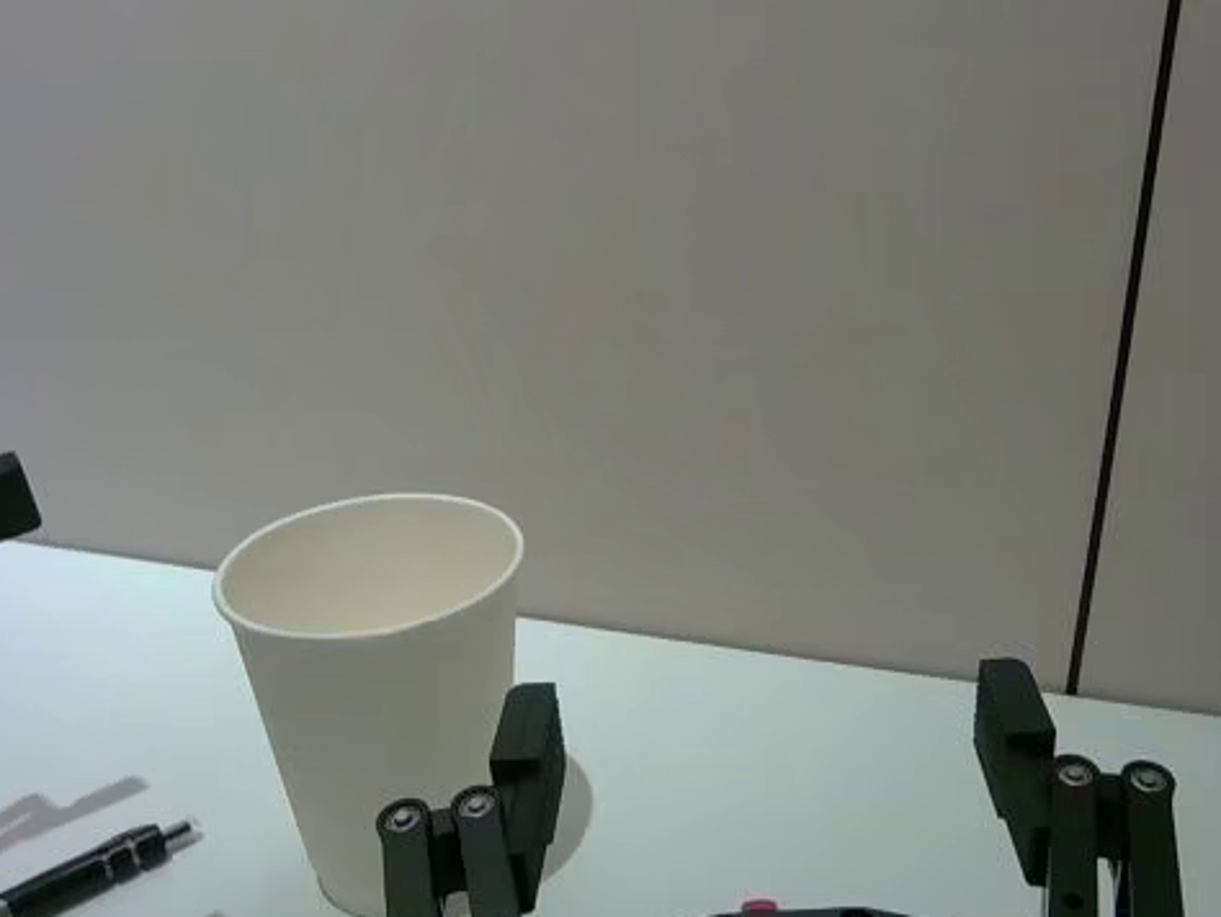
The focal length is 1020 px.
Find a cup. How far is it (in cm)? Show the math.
Location: (385, 704)
Endpoints: (268, 741), (512, 651)
Apparent size = sqrt((512 - 268)**2 + (741 - 651)**2) = 260 px
Actual size ~ 7.5 cm
Distance from the camera = focal length * actual size / apparent size = 1020 * 7.5 / 260 = 29.4 cm
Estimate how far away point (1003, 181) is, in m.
0.367
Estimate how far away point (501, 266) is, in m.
0.428
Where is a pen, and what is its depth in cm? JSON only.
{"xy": [140, 851], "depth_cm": 33.7}
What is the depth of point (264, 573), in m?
0.318
